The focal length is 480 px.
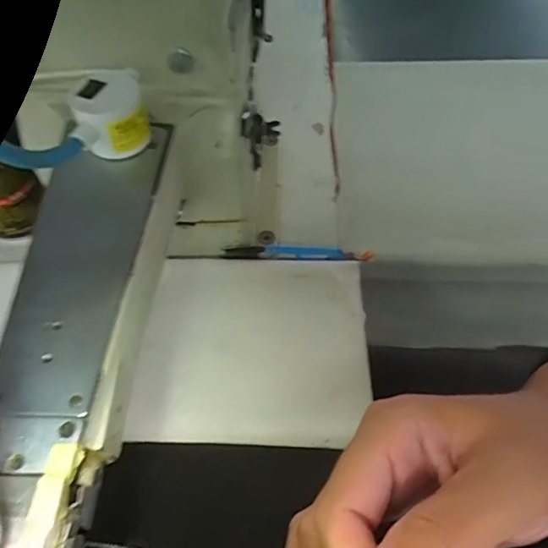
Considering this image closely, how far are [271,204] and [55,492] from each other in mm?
304

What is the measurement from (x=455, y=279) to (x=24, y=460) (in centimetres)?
61.0

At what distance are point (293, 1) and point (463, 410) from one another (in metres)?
0.542

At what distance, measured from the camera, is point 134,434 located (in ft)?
1.043

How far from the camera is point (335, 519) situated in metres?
0.165

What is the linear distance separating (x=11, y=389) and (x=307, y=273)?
0.228m

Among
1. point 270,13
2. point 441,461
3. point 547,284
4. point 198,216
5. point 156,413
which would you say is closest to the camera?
point 441,461

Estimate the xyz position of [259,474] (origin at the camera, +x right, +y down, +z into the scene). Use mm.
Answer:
(-10, 131, 314)

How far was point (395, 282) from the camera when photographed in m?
0.695

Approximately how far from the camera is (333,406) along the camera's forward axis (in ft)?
1.065

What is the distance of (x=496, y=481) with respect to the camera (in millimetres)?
161

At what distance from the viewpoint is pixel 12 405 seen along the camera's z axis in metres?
0.193

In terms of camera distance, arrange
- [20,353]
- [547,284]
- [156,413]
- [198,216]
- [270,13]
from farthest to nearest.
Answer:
1. [547,284]
2. [270,13]
3. [198,216]
4. [156,413]
5. [20,353]

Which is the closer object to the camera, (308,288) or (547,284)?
(308,288)

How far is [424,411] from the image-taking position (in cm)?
19.3

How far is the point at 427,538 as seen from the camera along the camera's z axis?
14.9 centimetres

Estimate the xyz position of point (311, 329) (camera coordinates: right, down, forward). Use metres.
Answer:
(0.028, 0.041, 0.351)

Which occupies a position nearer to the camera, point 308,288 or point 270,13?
point 308,288

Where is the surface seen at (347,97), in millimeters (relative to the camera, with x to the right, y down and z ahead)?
(162, -387, 1051)

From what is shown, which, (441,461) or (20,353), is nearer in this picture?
(441,461)

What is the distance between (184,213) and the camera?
1.161 ft

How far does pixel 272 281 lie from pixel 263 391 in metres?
0.085

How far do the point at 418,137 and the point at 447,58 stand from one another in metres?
0.351
